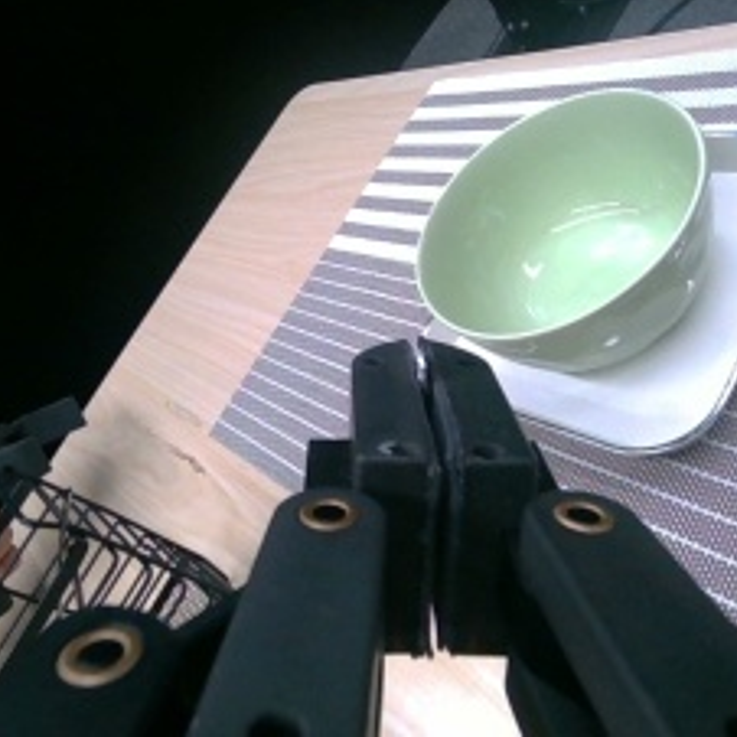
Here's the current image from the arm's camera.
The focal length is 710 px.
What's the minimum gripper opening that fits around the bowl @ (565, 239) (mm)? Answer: 117 mm
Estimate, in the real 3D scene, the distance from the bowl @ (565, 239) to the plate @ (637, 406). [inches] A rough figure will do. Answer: 4 in
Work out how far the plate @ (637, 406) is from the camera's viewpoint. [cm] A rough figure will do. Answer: 28 cm
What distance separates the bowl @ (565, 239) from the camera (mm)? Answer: 333 mm
